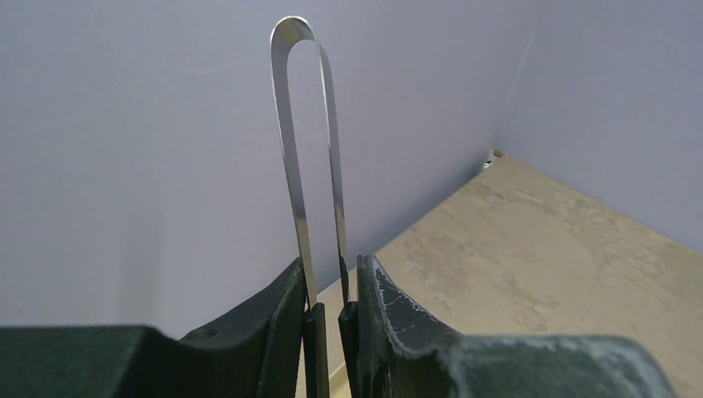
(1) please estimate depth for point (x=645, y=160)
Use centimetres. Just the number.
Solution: 49.6
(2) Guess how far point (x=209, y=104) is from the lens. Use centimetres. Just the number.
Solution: 24.7
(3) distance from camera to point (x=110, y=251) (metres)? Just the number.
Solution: 0.253
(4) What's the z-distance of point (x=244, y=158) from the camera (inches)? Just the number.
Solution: 11.5
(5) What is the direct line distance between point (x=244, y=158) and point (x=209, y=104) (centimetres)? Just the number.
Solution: 5.7
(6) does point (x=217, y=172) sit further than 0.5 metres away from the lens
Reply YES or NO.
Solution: NO
